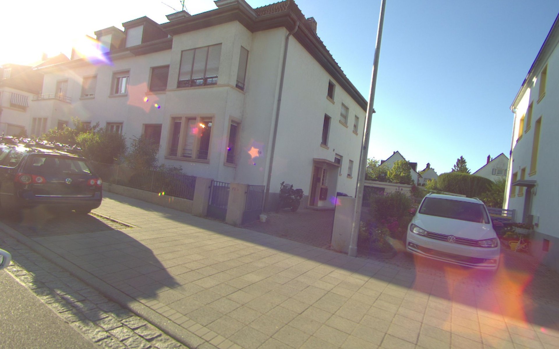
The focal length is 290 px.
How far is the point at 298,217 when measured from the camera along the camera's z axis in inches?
453

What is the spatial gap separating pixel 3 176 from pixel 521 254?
14857mm

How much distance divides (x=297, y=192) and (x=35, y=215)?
29.1ft

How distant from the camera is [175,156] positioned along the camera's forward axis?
1294 cm

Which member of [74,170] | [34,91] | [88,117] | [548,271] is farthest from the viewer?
[34,91]

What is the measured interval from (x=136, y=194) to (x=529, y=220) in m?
14.3

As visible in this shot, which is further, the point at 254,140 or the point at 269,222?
the point at 254,140

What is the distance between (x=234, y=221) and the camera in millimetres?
8185

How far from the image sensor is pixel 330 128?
16353 mm

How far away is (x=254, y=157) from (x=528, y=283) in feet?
29.5

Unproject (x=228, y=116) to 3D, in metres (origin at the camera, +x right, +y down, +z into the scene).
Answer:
(-2.08, -2.54, 11.50)

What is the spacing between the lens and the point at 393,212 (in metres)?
8.15

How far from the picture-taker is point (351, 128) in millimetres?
19289

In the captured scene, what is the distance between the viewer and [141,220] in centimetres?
742

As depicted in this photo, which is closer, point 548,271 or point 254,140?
point 548,271

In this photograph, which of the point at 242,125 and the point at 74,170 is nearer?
the point at 74,170

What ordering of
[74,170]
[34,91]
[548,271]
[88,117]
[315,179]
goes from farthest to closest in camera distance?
[34,91] → [88,117] → [315,179] → [548,271] → [74,170]

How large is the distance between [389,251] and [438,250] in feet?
3.76

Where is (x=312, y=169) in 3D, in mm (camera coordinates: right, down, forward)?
(1664, -640, 14927)

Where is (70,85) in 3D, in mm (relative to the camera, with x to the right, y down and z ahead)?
(-15208, -6729, 20799)

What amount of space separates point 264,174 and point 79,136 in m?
9.35

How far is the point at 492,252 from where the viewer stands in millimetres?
5749

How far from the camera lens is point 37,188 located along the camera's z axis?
18.5 feet
